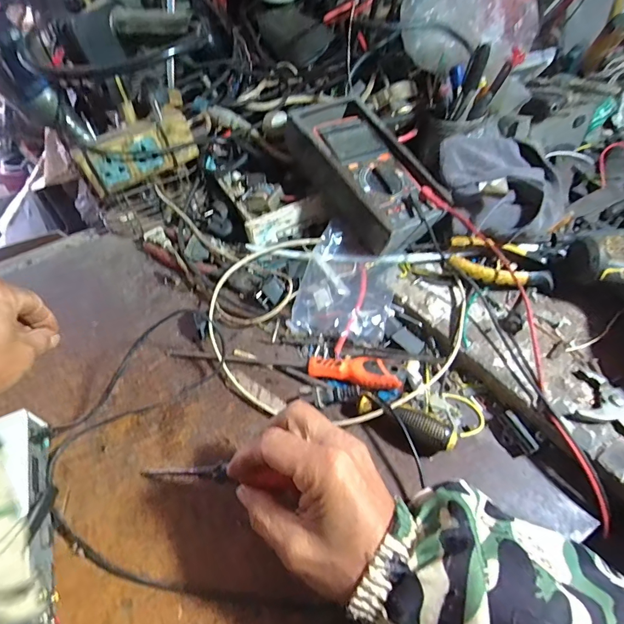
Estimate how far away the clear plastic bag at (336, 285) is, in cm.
44.3
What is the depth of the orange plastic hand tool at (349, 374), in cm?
37.7
